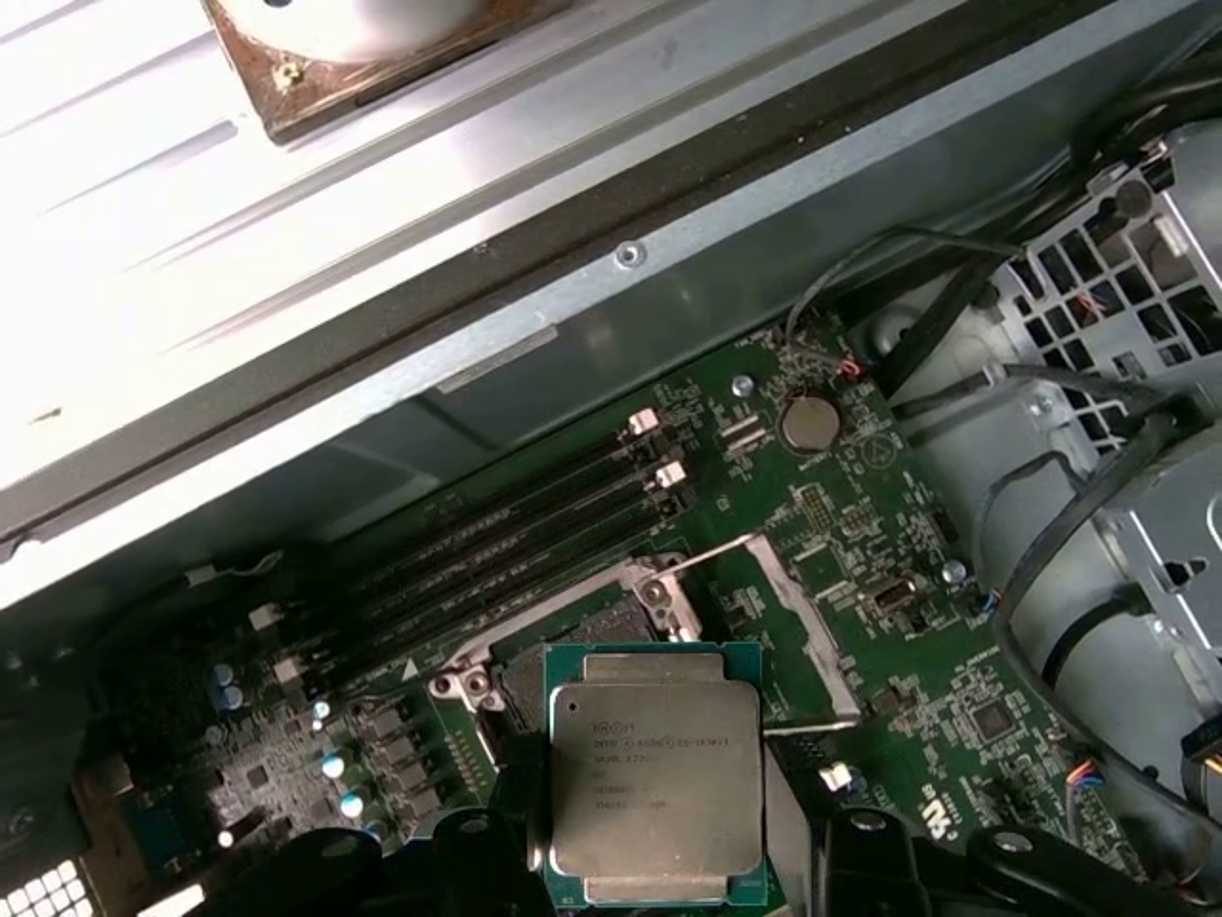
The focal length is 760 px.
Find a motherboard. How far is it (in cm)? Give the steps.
Location: (749, 501)
Endpoints: (198, 616), (976, 584)
Apparent span = √((976 − 198)² + (616 − 584)²) = 779 px
Physical span ≈ 28.3 cm
Depth = focal length × physical span / apparent span = 760 × 28.3 / 779 = 27.6 cm
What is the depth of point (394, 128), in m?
0.303
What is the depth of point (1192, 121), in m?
0.207
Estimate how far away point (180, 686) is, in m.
0.273
